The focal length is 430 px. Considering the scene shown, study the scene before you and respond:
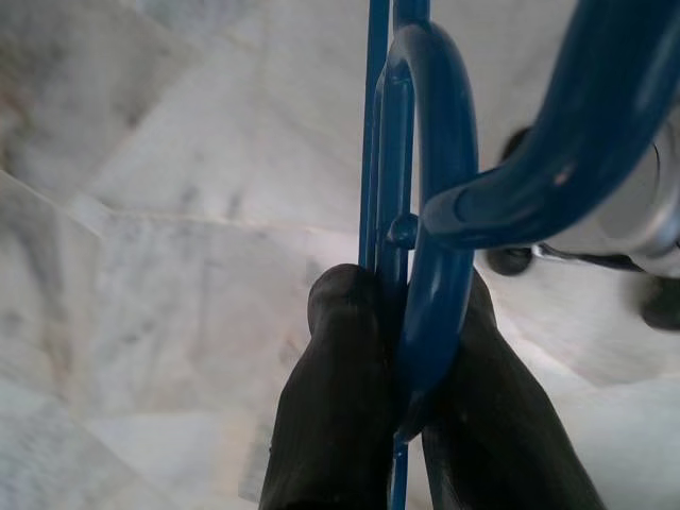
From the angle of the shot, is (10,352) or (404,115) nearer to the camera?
(404,115)

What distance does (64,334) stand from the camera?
70.3cm

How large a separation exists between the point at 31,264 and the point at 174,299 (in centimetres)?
24.3

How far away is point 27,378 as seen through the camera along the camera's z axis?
0.738 m

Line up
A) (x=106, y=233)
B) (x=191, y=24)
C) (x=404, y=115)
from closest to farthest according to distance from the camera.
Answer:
(x=404, y=115) < (x=191, y=24) < (x=106, y=233)

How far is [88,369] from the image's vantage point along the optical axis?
2.346 ft

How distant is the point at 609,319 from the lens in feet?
1.956

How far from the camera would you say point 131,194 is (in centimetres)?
63.6

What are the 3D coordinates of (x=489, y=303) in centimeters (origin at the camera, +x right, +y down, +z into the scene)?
(2.7, 0.8, 7.9)

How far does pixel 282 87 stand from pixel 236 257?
0.253 metres

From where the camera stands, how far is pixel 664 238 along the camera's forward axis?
250 millimetres

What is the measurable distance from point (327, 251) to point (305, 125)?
179 millimetres

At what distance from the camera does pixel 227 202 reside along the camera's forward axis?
0.626m

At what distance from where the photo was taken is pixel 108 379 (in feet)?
2.348

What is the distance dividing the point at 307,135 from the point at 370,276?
53.8 cm

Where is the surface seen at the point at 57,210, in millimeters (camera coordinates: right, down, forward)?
(-439, -75, 652)
